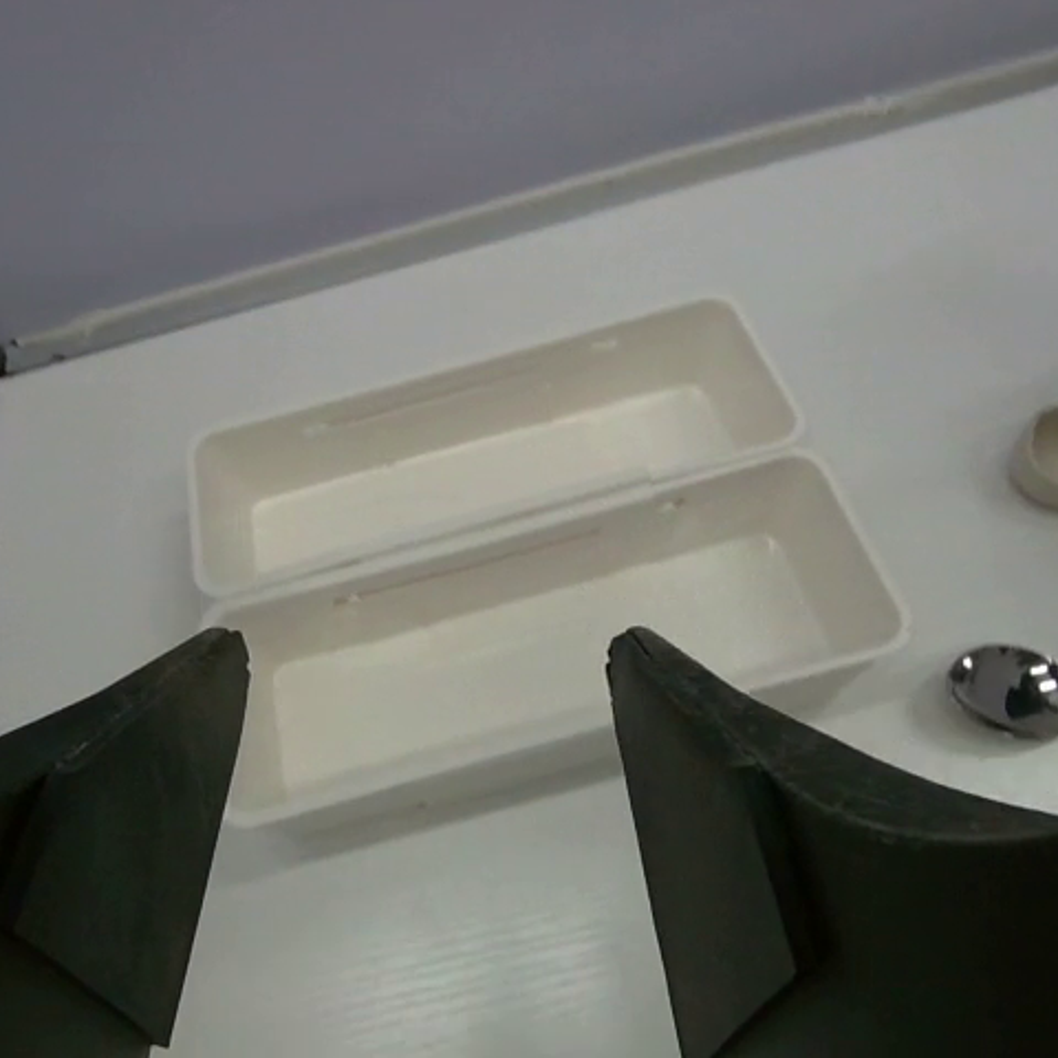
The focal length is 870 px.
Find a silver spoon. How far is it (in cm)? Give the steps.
Location: (1026, 693)
Edges: (1047, 736), (1052, 659)
Apparent size = sqrt((1052 - 1047)**2 + (736 - 659)**2) = 77 px
Real size ~ 3.1 cm
Distance = focal length * real size / apparent size = 870 * 3.1 / 77 = 35.0 cm
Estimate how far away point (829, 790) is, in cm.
7.6
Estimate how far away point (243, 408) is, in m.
0.504
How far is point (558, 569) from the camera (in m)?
0.395
